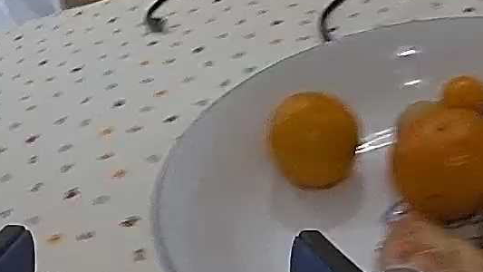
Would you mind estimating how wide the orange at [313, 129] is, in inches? 1.4 in
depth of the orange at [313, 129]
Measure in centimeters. 26.6 cm
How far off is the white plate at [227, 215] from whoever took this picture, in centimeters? 25.7 cm
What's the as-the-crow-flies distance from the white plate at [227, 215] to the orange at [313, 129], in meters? 0.048 m
